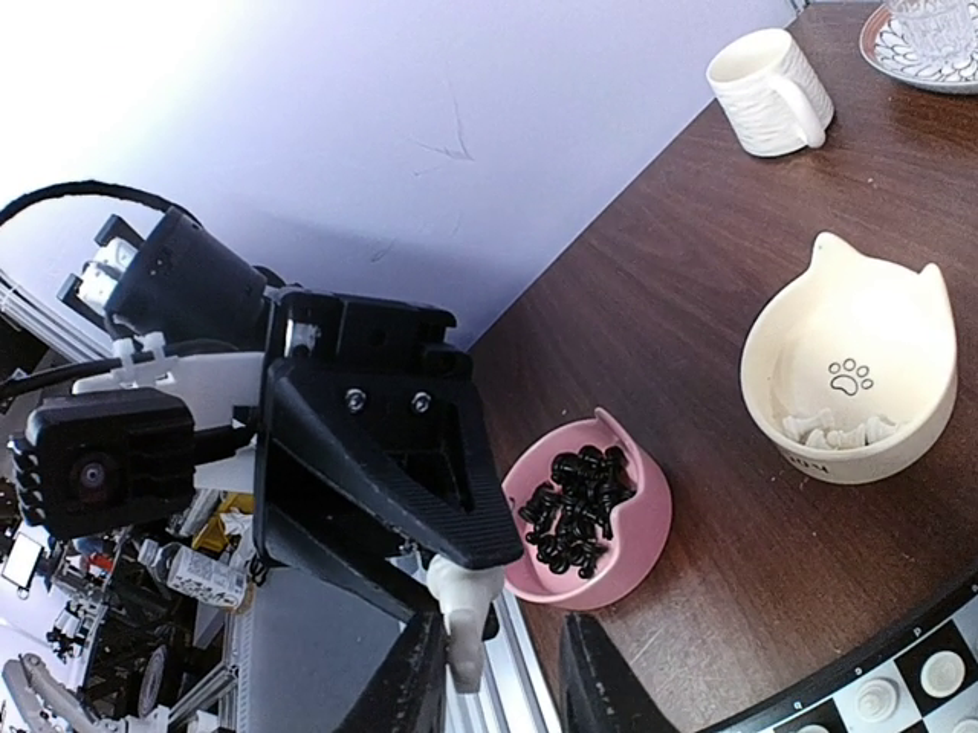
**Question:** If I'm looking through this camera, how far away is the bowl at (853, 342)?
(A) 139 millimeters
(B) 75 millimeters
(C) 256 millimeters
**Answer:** (C) 256 millimeters

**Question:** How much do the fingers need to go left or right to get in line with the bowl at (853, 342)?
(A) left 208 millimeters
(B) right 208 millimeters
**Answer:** (B) right 208 millimeters

